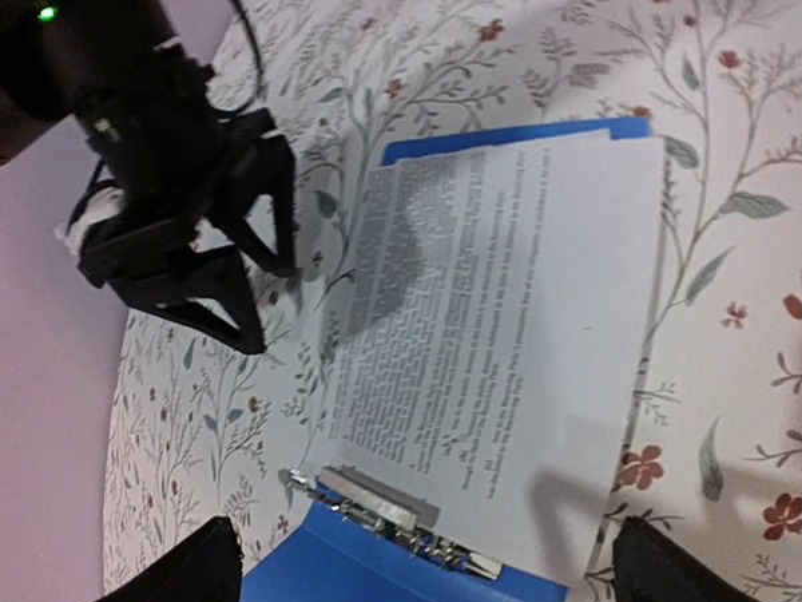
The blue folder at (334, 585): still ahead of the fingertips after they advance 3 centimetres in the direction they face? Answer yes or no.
yes
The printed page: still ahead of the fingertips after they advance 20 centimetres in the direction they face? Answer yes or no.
no
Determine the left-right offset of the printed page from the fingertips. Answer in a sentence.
That's 2.9 centimetres to the right.
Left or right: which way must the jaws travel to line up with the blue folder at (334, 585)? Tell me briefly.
Left, no doubt.
